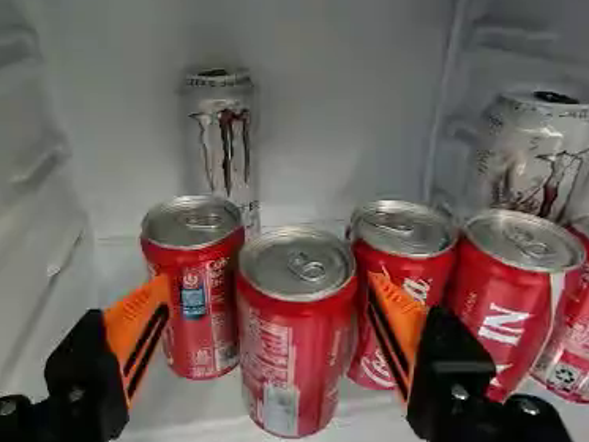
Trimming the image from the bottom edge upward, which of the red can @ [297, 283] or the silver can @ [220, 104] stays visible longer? the silver can
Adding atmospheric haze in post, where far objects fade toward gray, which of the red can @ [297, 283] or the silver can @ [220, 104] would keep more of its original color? the red can
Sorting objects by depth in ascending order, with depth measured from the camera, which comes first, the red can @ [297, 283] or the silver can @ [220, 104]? the red can
